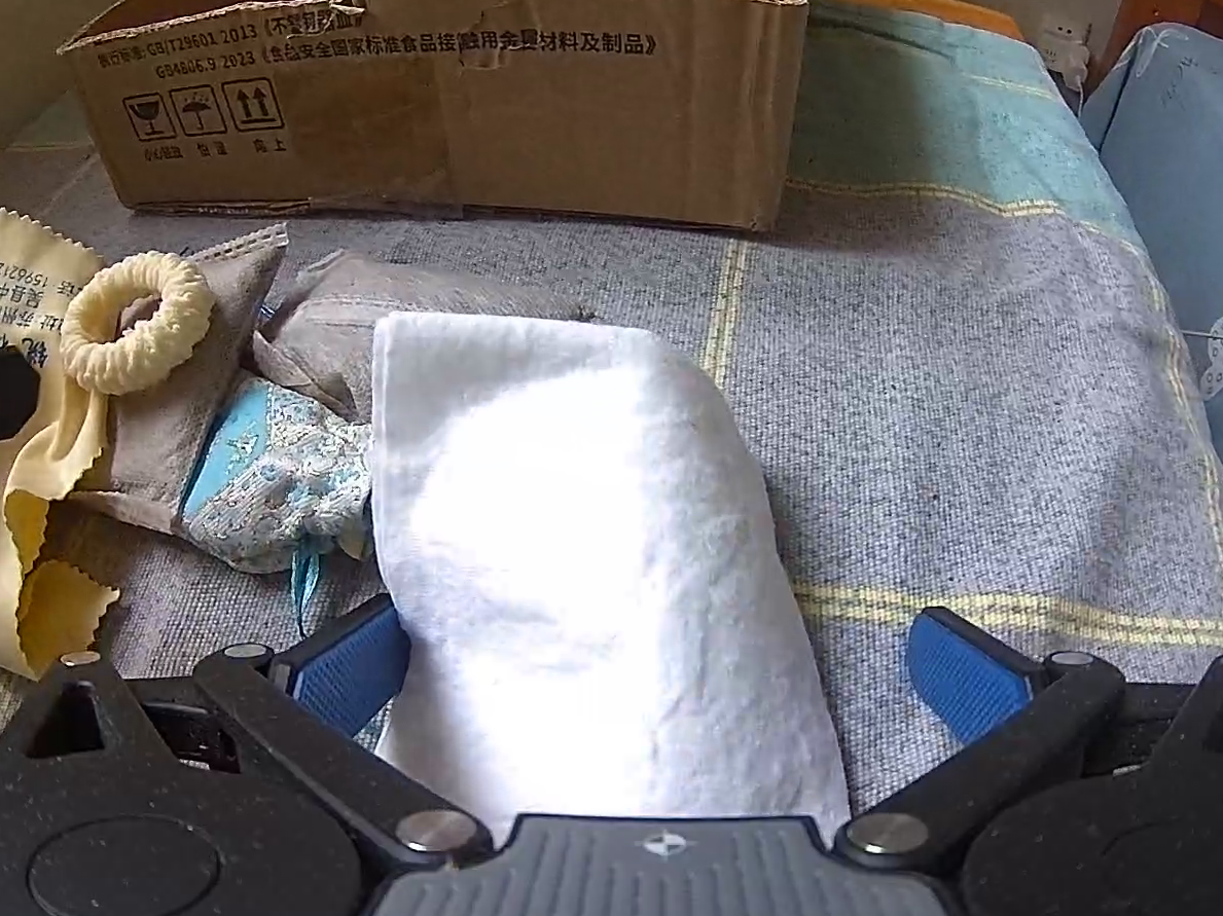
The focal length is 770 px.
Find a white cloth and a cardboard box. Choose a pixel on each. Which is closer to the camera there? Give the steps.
White cloth: at (584, 573), depth ≈ 11.7 cm
Cardboard box: at (412, 39), depth ≈ 17.8 cm
Compare the depths: 11.7 < 17.8
Closer to the camera: white cloth
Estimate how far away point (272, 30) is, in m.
0.177
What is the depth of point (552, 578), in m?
0.118
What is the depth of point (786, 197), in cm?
23.7
